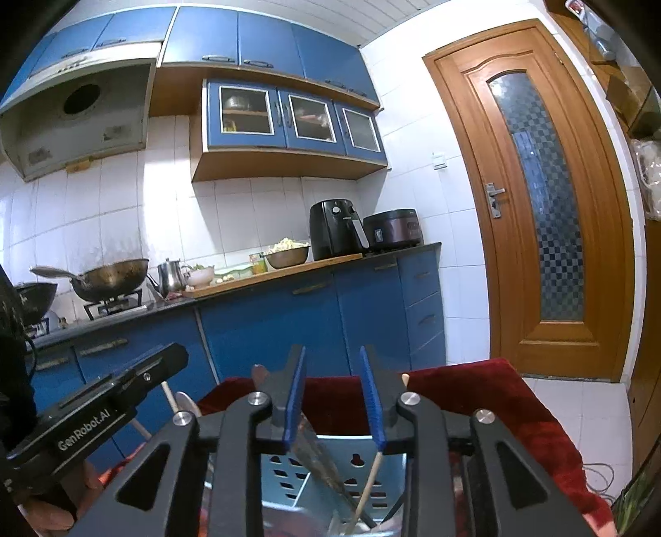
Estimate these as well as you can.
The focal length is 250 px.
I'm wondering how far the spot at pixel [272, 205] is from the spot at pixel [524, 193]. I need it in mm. 1296 millimetres
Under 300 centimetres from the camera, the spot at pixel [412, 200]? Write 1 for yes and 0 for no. 1
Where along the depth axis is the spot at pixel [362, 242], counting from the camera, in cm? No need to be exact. 110 centimetres
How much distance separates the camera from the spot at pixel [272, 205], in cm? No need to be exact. 128 centimetres
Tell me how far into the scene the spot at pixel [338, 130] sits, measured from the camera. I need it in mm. 1175 millimetres
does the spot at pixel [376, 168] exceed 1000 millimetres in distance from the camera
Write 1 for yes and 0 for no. 1
